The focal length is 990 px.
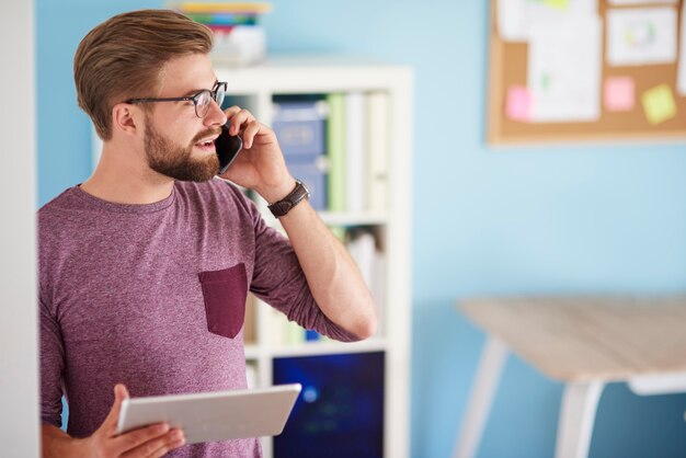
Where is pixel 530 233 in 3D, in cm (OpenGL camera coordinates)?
(62, -2, -329)

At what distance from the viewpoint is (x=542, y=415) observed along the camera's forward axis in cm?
342

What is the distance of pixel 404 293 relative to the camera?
2805mm

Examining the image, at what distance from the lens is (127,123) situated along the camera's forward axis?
4.85 feet

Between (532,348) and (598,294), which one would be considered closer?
(532,348)

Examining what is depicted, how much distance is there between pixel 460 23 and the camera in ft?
10.2

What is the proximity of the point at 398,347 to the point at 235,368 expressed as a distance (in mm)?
1324

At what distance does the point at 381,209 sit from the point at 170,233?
132cm

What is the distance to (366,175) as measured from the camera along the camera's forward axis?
2.75 meters

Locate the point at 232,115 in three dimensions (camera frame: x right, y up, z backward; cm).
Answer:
(-17, 18, -156)

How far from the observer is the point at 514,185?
3.25 meters

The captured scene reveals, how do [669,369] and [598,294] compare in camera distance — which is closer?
[669,369]

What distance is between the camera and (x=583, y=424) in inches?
99.8

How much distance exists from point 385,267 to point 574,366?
1.99 feet

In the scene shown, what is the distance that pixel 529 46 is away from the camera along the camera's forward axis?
10.3 feet

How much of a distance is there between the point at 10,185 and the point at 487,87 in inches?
97.9

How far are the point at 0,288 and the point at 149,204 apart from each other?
0.67 meters

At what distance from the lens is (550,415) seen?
3428 mm

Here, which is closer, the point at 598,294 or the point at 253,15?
the point at 253,15

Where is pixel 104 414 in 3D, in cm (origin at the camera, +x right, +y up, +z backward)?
(-35, -27, -146)

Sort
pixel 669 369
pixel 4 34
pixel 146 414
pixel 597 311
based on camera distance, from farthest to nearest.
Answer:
pixel 597 311 > pixel 669 369 > pixel 146 414 > pixel 4 34

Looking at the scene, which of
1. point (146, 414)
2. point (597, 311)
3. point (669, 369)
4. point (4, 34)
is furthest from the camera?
point (597, 311)

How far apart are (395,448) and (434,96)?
3.60 feet
